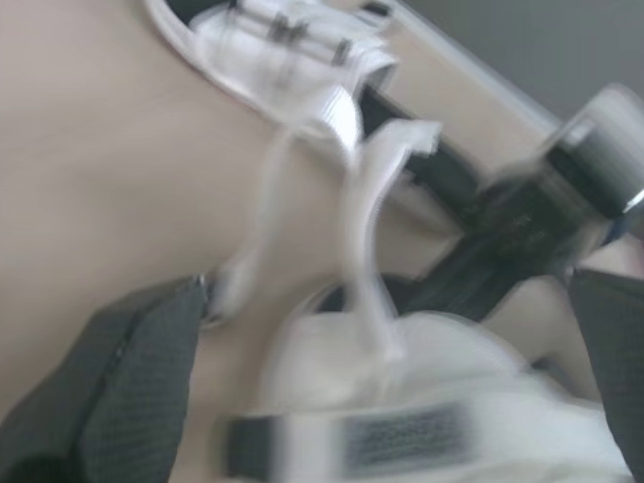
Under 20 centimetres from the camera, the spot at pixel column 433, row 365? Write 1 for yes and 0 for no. 1
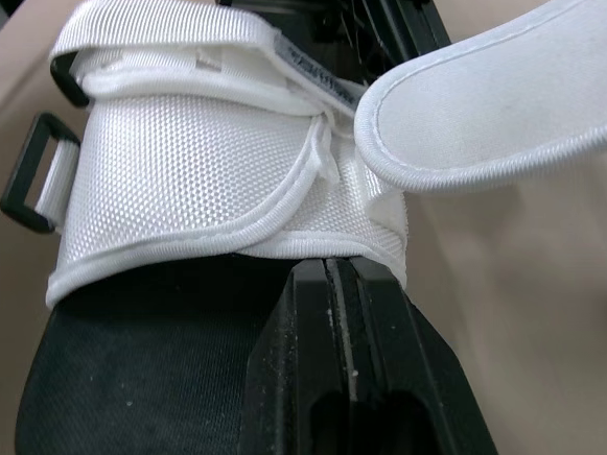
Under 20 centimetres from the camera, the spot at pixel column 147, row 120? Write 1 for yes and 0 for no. 1
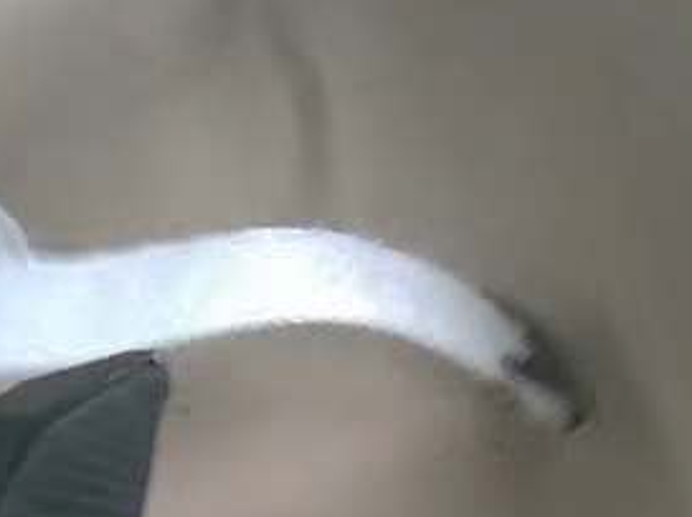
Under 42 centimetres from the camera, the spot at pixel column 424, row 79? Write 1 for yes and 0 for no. 1
